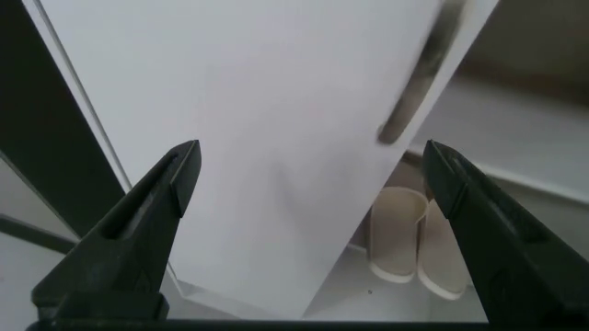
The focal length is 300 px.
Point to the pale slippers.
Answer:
[412,242]

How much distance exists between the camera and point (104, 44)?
263mm

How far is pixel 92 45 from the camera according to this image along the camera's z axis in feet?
0.872

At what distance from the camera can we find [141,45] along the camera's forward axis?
0.256 m

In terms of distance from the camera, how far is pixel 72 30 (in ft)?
0.849

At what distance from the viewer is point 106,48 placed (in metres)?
0.265
